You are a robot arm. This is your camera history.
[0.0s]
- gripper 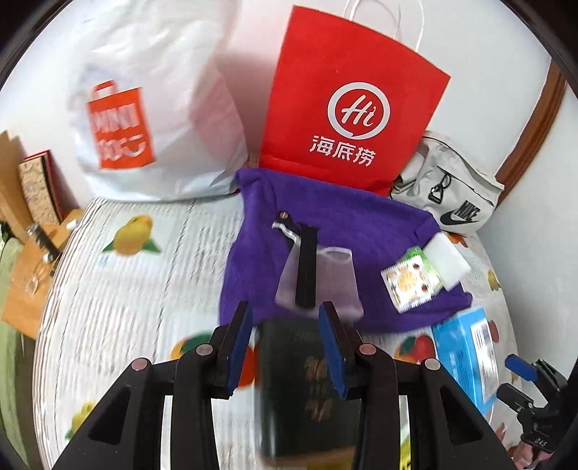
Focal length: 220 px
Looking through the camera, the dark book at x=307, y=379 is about 13.8 cm away.
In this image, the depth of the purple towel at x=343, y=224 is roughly 32.2 cm.
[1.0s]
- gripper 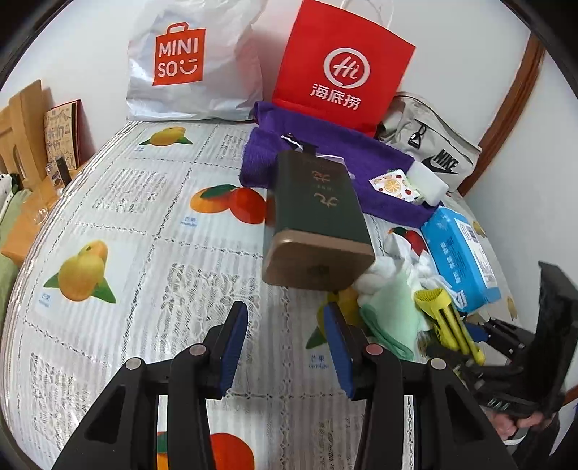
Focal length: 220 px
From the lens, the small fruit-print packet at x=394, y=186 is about 31.8 cm away.
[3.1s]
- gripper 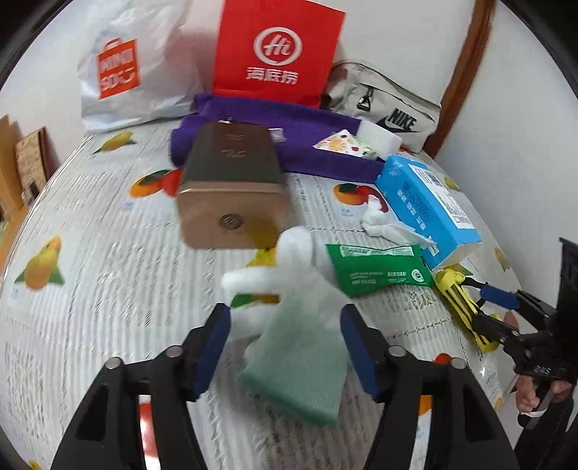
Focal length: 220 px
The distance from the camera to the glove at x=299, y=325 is 13.4 cm.
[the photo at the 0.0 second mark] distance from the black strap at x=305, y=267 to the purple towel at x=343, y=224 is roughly 11.8 cm
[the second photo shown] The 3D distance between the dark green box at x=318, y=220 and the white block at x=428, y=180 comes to 30.3 cm.
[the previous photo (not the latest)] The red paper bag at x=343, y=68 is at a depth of 28.6 cm.
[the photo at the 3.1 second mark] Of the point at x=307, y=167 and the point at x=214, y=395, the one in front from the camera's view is the point at x=214, y=395.
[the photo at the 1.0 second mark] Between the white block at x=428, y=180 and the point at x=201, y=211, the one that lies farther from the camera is the white block at x=428, y=180.
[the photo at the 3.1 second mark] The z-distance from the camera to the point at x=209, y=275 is 16.5 cm.
